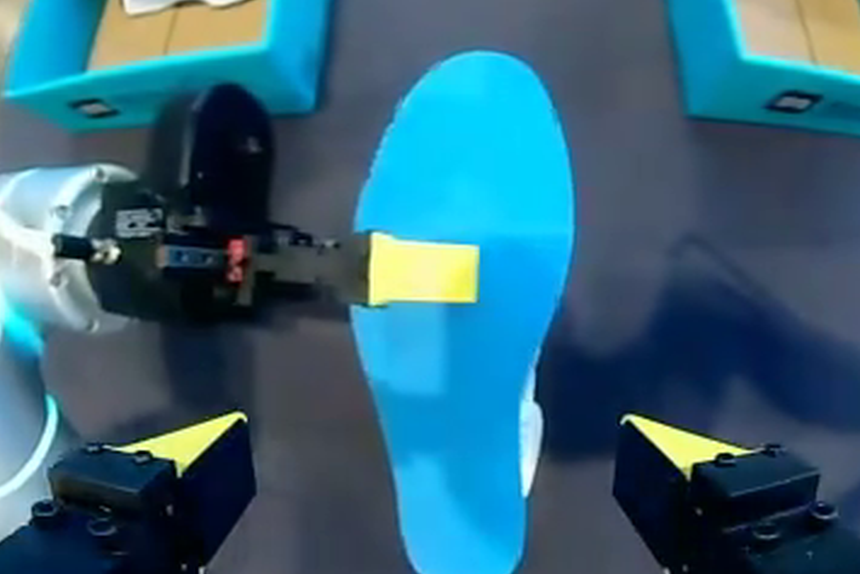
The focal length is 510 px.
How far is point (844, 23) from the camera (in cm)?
50.2
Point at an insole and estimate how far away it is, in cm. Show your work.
Pixel: (468, 165)
Endpoints: (352, 316), (548, 325)
Size in pixels = sqrt((548 - 352)^2 + (325 - 316)^2) = 196 px
True size: about 7.8 cm
Distance = focal length * true size / size in pixels = 510 * 7.8 / 196 = 20.3 cm
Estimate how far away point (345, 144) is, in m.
0.524
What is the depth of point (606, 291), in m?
0.485
